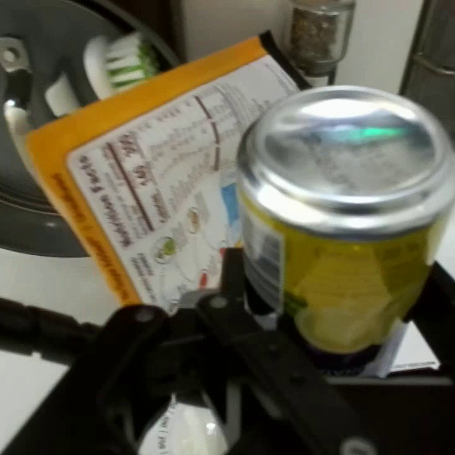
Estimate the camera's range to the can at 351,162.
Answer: 11.1 centimetres, roughly.
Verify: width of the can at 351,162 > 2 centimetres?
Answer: yes
